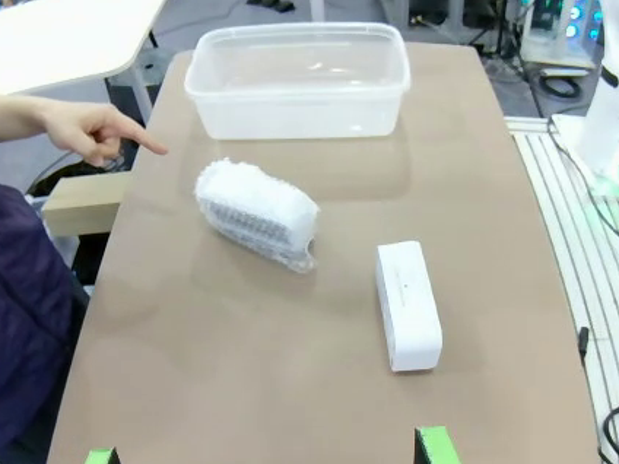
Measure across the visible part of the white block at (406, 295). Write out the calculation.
Actual size ~ 14.0 cm
Opposite edges: (398, 242), (419, 369)
Size in the image = sqrt((419 - 398)**2 + (369 - 242)**2) = 129 px
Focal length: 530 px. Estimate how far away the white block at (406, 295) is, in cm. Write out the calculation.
Depth = focal length * actual size / size in the image = 530 * 14.0 / 129 = 57.5 cm
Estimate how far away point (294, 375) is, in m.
0.569
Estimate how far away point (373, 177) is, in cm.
72.4
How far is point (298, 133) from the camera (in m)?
0.772
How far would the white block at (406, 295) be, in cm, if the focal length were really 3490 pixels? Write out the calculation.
Depth = focal length * actual size / size in the image = 3490 * 14.0 / 129 = 378.8 cm
